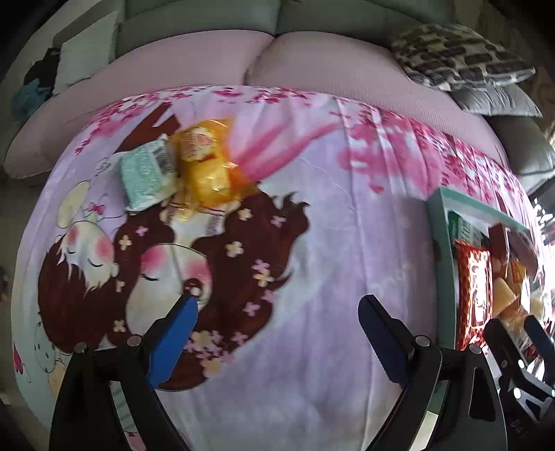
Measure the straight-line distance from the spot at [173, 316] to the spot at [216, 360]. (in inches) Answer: 2.9 inches
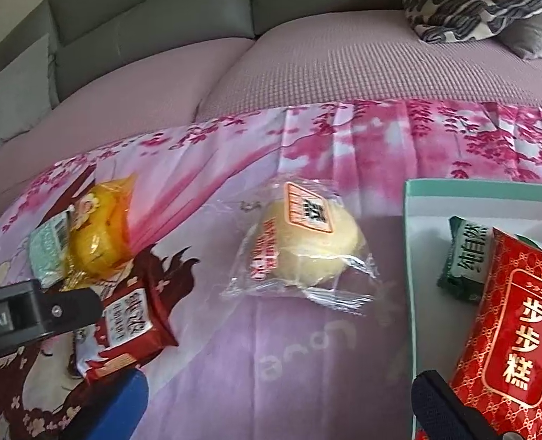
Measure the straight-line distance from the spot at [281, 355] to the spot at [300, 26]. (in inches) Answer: 28.0 inches
